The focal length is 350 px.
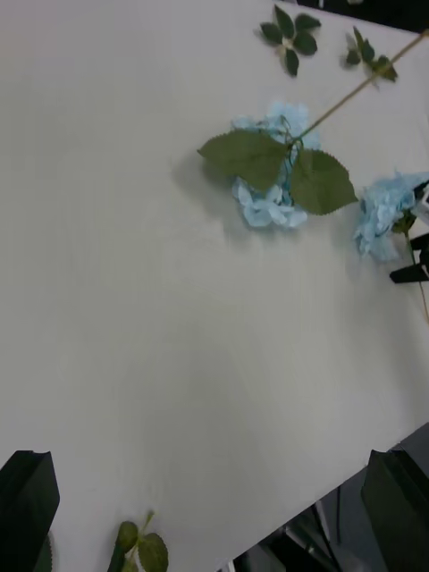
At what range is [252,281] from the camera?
0.448 meters

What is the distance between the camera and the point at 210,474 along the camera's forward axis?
1.247 feet

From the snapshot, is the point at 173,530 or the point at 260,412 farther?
the point at 260,412

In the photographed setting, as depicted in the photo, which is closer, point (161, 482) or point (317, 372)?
point (161, 482)

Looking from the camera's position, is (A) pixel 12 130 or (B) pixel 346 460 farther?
(B) pixel 346 460

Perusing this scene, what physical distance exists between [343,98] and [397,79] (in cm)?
19.0

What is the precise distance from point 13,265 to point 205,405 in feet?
0.798

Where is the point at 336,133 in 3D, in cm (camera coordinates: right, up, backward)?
(20.5, 25.3, -57.6)

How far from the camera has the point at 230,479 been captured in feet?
1.277

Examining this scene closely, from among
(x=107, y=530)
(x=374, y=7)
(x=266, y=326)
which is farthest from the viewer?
(x=374, y=7)

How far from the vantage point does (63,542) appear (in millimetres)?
308

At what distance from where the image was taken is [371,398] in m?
0.508

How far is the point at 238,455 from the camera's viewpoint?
1.307ft

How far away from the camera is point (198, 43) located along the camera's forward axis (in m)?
0.477

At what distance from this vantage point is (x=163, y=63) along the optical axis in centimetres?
44.5

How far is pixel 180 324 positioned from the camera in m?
0.395

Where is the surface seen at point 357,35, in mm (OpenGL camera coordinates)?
(267, 462, -637)

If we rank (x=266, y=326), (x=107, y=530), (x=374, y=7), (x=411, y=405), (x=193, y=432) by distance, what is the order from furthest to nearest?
(x=374, y=7), (x=411, y=405), (x=266, y=326), (x=193, y=432), (x=107, y=530)

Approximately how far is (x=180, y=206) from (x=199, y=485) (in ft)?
1.029

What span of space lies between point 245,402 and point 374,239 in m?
0.315

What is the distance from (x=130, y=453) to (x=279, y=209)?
0.319m

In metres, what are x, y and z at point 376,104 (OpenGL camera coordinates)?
(0.305, 0.339, -0.645)

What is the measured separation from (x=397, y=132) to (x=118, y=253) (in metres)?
0.592
